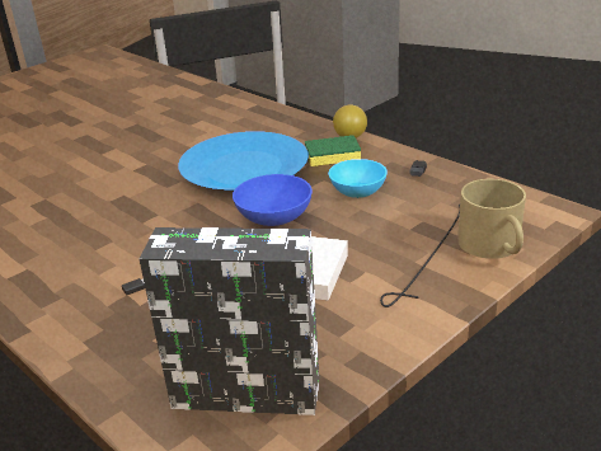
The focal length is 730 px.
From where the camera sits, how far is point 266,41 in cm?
242.5

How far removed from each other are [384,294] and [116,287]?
1.282ft

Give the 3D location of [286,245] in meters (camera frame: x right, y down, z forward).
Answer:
(-0.014, 0.021, 0.744)

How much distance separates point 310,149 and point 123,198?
1.160ft

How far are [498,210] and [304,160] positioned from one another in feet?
1.379

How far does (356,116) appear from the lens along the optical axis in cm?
141.7

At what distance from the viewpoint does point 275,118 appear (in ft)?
5.146

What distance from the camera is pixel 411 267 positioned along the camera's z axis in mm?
1071

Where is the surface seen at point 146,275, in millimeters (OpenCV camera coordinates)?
(-158, 51, 751)

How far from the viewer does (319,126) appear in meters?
1.521

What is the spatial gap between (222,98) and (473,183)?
76.1 cm

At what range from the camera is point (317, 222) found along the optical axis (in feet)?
3.915

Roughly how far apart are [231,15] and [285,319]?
1.774m

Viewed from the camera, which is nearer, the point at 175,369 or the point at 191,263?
the point at 191,263

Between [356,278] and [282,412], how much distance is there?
279mm

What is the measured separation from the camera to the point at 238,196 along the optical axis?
1.214 meters

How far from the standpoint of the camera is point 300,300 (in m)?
0.746

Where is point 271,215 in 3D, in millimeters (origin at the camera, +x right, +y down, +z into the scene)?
(-46, -16, 1143)

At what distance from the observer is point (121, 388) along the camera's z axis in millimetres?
887
